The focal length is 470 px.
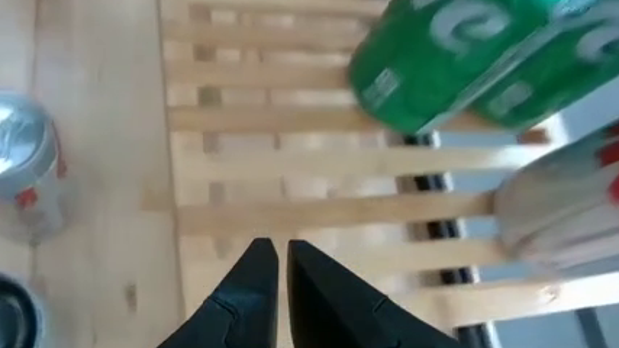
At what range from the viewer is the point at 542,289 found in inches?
10.59

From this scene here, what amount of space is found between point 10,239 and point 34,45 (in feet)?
0.58

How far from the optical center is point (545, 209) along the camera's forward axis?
242 millimetres

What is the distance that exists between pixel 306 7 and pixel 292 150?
0.321ft

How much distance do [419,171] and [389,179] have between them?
0.061ft

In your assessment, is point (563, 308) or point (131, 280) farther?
point (131, 280)

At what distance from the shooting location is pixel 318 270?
8.8cm

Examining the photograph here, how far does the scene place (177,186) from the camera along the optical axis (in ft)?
0.72

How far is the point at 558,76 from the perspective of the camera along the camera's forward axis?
25.2 cm

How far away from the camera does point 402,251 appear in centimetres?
24.8

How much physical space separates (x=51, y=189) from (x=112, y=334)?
0.12m

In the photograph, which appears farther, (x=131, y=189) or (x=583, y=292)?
(x=131, y=189)

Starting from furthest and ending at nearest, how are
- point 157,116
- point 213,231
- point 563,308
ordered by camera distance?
point 157,116, point 563,308, point 213,231

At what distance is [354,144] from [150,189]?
7.76 inches

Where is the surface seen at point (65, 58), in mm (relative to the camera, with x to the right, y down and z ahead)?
(-217, -103, 397)

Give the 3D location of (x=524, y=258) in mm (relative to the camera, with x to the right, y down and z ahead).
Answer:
(110, 44, 260)

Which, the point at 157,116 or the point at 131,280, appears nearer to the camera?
the point at 131,280

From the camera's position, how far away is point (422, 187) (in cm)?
27.6

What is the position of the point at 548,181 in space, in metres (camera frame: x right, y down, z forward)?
(0.113, 0.004, 0.241)

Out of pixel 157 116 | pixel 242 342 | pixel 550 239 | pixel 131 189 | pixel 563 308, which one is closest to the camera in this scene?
pixel 242 342

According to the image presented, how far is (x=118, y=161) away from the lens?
37.9 centimetres

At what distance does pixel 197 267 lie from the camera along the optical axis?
0.21m

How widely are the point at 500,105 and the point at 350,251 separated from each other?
0.406ft
